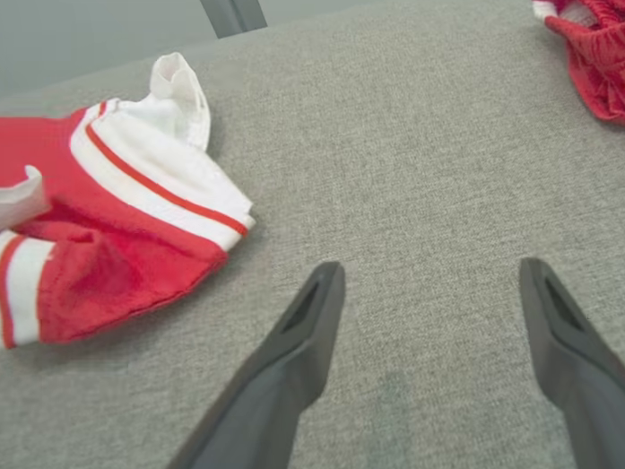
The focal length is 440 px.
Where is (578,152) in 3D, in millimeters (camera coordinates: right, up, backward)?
(109, 34, -164)

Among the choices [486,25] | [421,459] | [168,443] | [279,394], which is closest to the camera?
[279,394]

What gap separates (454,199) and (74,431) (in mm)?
148

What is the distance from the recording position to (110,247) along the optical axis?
170mm

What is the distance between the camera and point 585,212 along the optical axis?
14.5 centimetres

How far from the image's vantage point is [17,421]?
0.161 metres

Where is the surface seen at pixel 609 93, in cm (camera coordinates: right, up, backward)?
(12.7, 6.2, -16.9)

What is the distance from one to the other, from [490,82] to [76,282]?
7.73 inches

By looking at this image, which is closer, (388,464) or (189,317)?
(388,464)

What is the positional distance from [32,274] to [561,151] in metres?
0.193

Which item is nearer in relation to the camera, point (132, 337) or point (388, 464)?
point (388, 464)

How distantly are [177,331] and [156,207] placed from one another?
0.049 meters

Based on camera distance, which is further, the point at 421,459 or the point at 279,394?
the point at 421,459

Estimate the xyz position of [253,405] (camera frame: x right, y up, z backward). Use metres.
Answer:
(-0.009, -0.027, -0.073)

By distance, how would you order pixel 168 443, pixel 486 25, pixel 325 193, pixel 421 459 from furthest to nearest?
pixel 486 25, pixel 325 193, pixel 168 443, pixel 421 459

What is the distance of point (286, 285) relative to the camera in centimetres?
16.4

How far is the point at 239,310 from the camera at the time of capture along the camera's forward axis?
0.162m

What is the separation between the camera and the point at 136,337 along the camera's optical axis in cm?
16.8

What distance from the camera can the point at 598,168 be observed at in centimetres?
15.6

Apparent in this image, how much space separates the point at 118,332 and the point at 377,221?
0.100 m

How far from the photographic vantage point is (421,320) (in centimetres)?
13.9

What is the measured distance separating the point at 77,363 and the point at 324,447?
0.094 meters

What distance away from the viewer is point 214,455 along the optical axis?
6.7cm
